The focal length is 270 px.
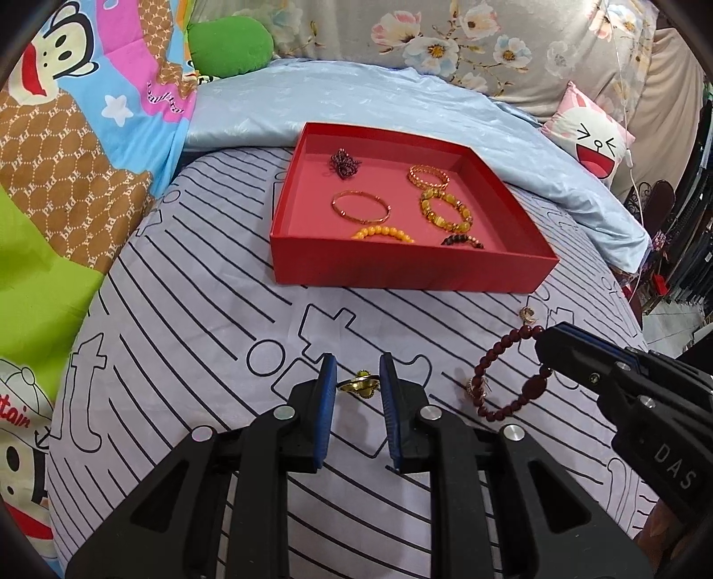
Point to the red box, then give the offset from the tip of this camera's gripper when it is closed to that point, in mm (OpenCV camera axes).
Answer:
(401,267), offset (32, -50, 62)

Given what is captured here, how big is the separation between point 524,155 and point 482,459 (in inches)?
24.09

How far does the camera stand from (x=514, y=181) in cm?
37.8

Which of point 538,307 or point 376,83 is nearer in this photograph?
point 538,307

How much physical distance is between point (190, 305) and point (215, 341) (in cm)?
3.9

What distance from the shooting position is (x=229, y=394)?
5.74 inches

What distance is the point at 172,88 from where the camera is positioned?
320 millimetres

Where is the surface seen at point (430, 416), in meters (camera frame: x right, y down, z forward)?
(0.022, 0.038, 0.074)

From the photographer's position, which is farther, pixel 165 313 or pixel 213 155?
pixel 213 155

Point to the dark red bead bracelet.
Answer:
(504, 379)

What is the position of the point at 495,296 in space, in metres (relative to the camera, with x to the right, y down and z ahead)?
(0.125, 0.006, 0.225)

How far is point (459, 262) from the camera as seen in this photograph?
7.49 inches

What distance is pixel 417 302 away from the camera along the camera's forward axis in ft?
0.69

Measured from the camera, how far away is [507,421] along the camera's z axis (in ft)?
0.51

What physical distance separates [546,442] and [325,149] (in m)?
0.41

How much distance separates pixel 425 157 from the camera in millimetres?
353

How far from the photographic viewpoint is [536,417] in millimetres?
159

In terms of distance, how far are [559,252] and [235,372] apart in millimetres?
389

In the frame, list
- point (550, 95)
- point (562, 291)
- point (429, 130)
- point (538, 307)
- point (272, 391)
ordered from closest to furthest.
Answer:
point (272, 391), point (538, 307), point (562, 291), point (429, 130), point (550, 95)
